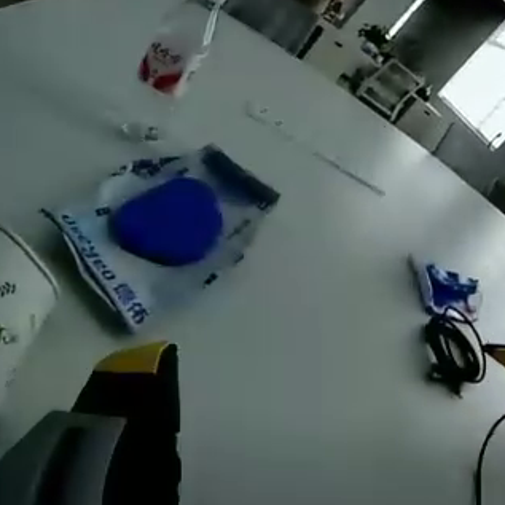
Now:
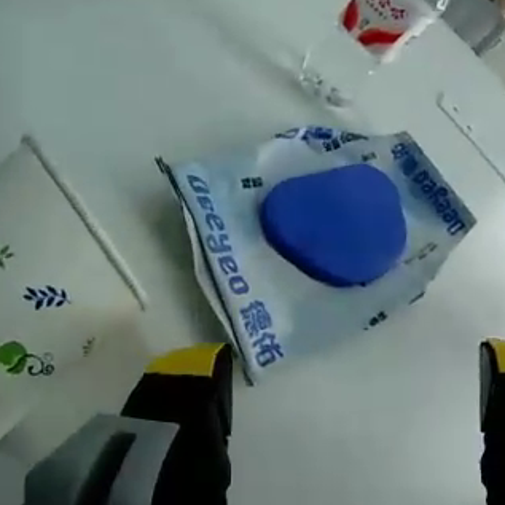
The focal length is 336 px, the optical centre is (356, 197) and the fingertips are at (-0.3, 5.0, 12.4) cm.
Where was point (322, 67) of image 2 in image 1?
[136, 112]
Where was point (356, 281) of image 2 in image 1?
[191, 258]
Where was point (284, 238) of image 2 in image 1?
[133, 242]
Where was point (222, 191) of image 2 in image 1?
[84, 221]
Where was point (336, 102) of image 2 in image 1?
[153, 137]
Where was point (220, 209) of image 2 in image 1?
[86, 232]
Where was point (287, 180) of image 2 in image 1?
[127, 203]
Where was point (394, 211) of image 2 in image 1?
[211, 204]
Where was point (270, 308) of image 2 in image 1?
[133, 286]
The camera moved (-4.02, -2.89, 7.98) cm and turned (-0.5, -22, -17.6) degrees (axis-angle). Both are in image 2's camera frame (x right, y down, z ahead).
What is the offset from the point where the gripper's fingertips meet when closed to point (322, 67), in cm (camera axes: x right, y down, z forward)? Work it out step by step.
Same point in image 1: (136, 112)
Lens distortion: too large to triangulate
Depth by eye ≈ 24.1 cm
Right of the camera ≈ -2.6 cm
Down from the camera ≈ -9.9 cm
From the fingertips = (right, down, depth) − fingertips = (-2.6, -9.9, 24.1) − (-0.3, 5.0, 12.4) = (-2.3, -14.9, 11.7) cm
Is that point where the fingertips would close? no
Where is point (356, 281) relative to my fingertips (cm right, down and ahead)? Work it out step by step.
Same point in image 1: (191, 258)
Lens distortion: large, but it mostly cancels out here
With the camera's turn undone = (191, 258) rotated by (0.5, 22, 17.6) degrees = (321, 220)
Shift in y = 220 − 281 = -61 px
Pixels from centre = 220 − 197 = 23 px
Depth = (focal length × move down − pixels from centre × move ahead) / shift = (336 × (-2.89) − 23 × 7.98) / (-61) = (-971.04 − 183.54) / (-61) = -1154.58 / (-61) = 18.9 cm
Right of the camera = (x − centre x) × depth / focal length = (356 − 356) × 18.9 / 336 = 0.0 cm
Down from the camera = (y − centre y) × depth / focal length = (281 − 197) × 18.9 / 336 = 4.7 cm
From the fingertips = (right, down, depth) − fingertips = (0.0, 4.7, 18.9) − (-0.3, 5.0, 12.4) = (0.3, -0.3, 6.5) cm
Is that point where the fingertips would close? no
